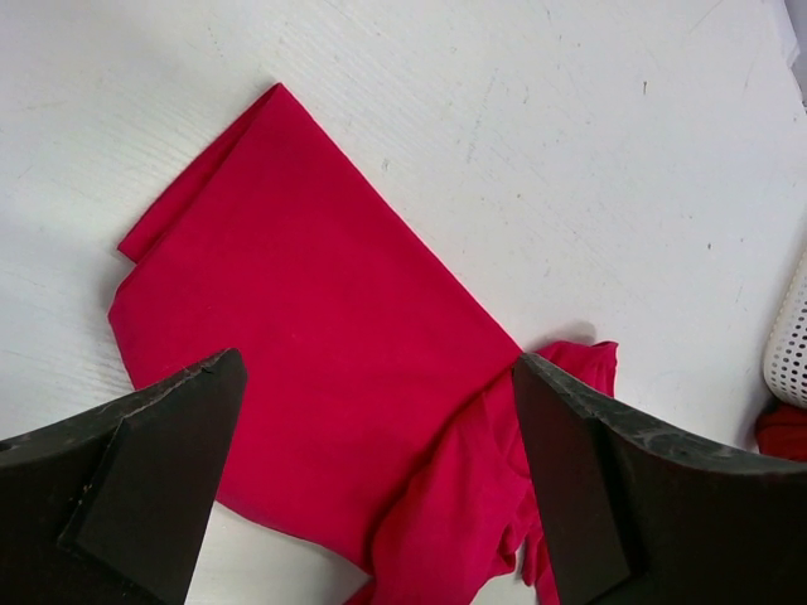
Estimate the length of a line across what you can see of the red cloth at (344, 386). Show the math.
True span ≈ 19.4 cm
Opposite edges: (219, 499), (458, 284)
Span in pixels = √((458 - 219)² + (499 - 284)²) = 321 px
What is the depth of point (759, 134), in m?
0.529
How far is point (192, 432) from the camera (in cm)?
11.4
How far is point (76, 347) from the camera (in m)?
0.221
